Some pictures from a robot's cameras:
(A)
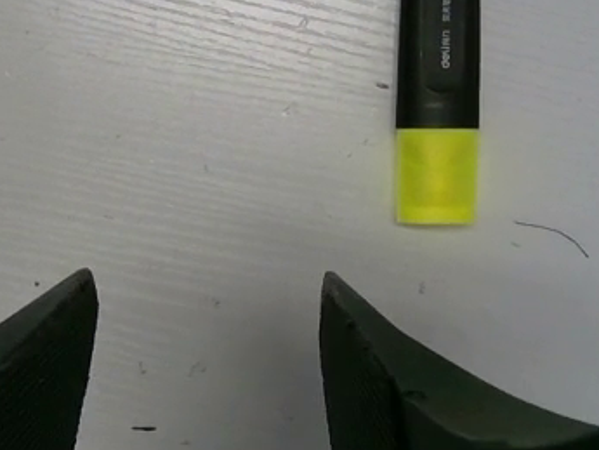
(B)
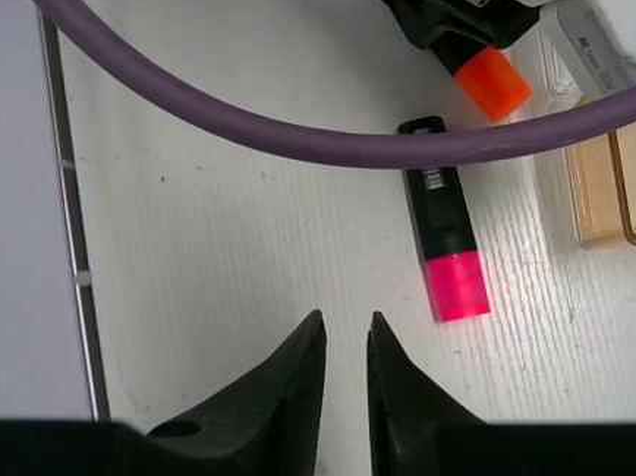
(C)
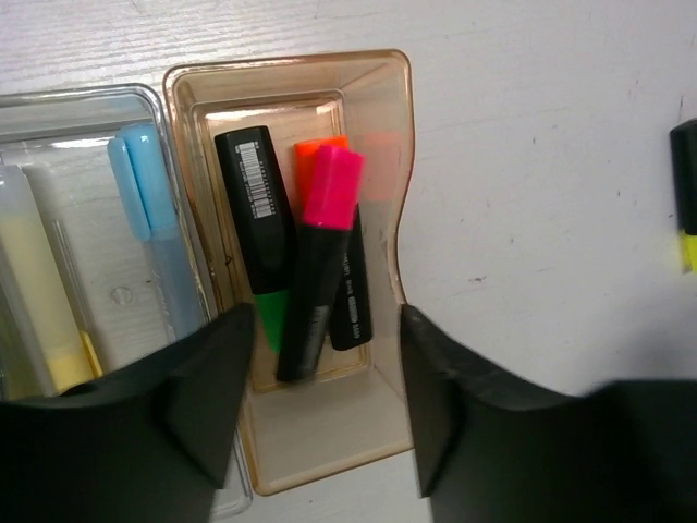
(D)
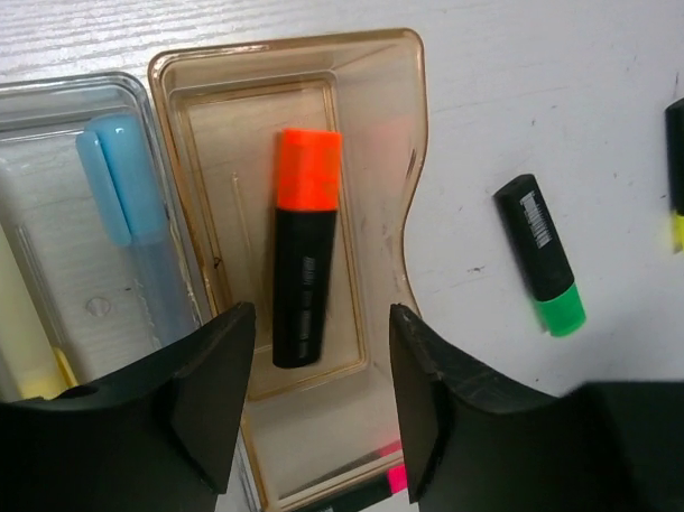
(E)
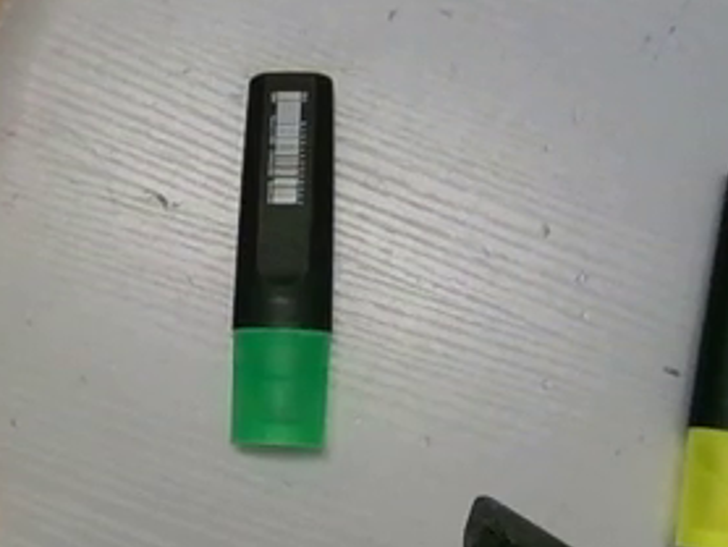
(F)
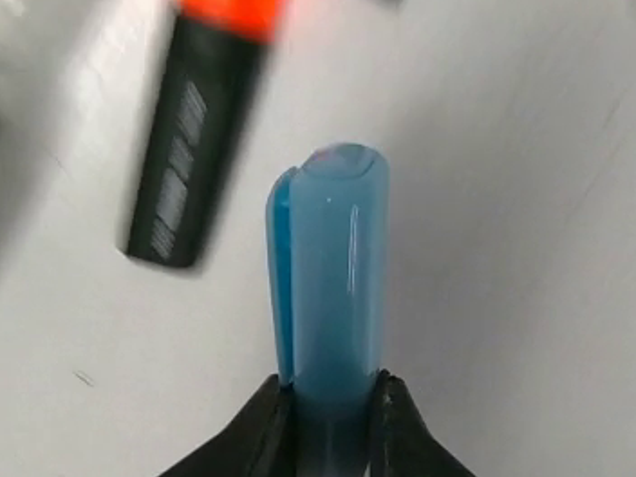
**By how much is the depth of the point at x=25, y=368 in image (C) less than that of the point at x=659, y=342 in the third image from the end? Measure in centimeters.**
15.5 cm

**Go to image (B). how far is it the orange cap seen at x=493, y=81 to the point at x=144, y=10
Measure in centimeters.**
19.6 cm

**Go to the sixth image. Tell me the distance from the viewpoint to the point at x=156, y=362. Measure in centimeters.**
23.6 cm

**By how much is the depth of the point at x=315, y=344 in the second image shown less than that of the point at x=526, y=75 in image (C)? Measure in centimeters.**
10.3 cm

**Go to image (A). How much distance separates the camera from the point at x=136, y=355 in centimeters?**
25.5 cm

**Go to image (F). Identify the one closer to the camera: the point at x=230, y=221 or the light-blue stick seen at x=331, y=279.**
the light-blue stick seen at x=331, y=279

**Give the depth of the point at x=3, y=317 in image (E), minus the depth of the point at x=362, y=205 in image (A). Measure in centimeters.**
4.5 cm

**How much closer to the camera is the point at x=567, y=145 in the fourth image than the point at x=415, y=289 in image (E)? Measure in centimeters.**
4.6 cm

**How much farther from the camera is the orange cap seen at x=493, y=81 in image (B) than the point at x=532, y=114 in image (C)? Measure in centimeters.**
3.6 cm

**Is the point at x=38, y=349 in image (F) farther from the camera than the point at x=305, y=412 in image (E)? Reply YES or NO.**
NO

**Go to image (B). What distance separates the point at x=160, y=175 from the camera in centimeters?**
31.9 cm

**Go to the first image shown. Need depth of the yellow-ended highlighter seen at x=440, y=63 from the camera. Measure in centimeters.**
22.6 cm

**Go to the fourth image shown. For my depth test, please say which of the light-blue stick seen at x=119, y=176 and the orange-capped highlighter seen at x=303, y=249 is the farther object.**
the orange-capped highlighter

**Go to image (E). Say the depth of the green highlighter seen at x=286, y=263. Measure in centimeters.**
28.2 cm

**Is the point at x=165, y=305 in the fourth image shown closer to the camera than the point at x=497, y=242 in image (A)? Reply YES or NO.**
YES

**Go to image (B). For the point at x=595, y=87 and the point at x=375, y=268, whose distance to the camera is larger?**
the point at x=375, y=268

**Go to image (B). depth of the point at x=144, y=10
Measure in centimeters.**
33.1 cm

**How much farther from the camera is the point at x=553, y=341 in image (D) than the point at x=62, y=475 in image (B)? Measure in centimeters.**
25.6 cm

